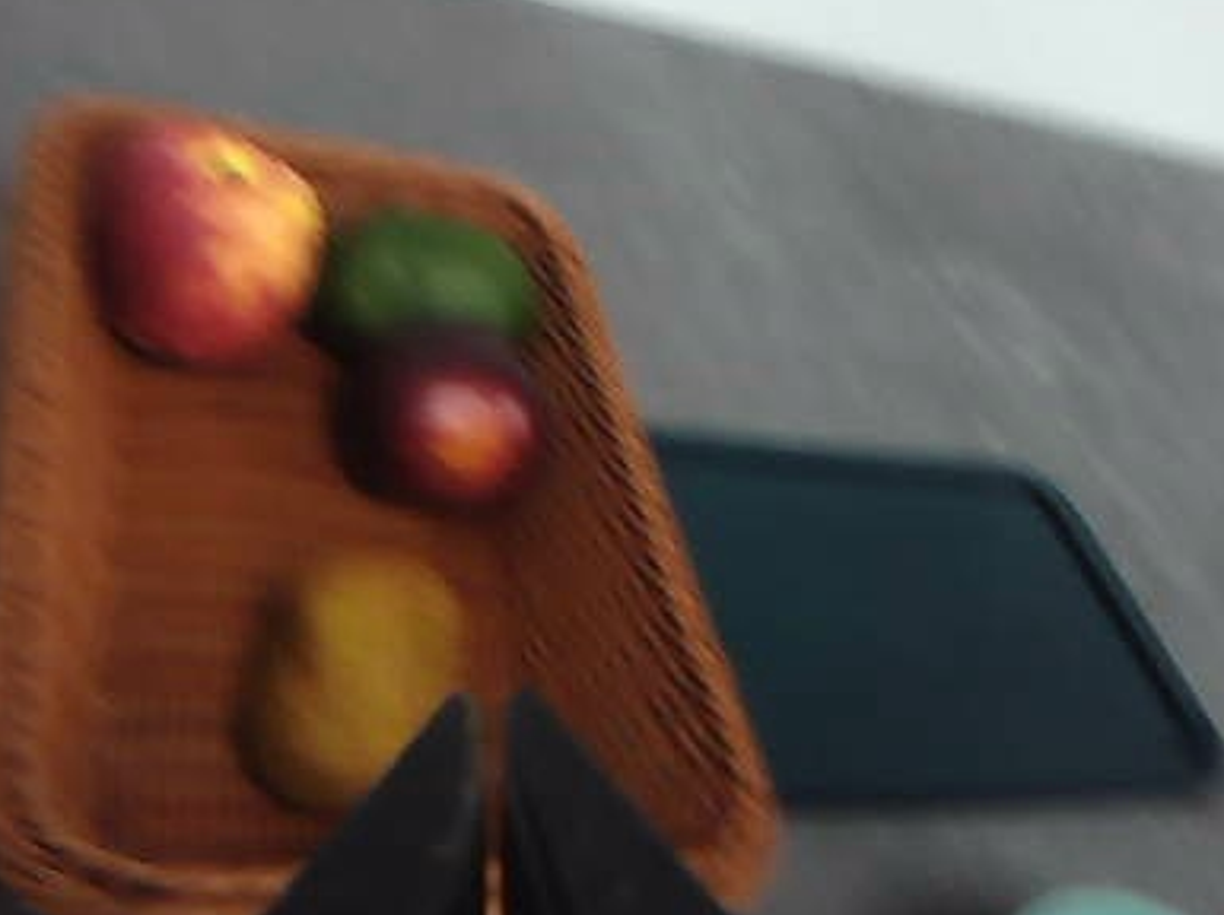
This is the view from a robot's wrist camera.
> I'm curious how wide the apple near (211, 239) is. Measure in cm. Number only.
7.1
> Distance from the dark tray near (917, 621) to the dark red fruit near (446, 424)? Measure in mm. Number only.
215
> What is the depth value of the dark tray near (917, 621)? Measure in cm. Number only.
54.0
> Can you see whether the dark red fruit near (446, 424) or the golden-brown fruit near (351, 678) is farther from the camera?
dark red fruit
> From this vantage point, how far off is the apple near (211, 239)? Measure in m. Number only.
0.437
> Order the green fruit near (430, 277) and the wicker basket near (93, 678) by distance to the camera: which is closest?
wicker basket
